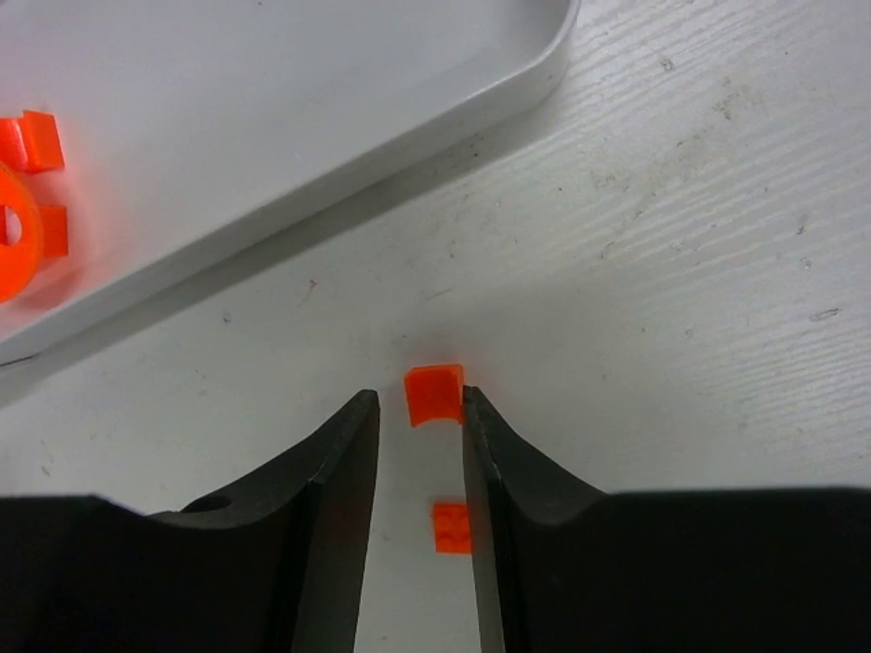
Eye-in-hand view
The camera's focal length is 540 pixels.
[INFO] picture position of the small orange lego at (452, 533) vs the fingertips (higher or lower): lower
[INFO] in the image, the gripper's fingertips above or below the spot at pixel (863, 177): below
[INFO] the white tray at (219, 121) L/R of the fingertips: left
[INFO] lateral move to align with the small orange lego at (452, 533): right by 0.4 inches
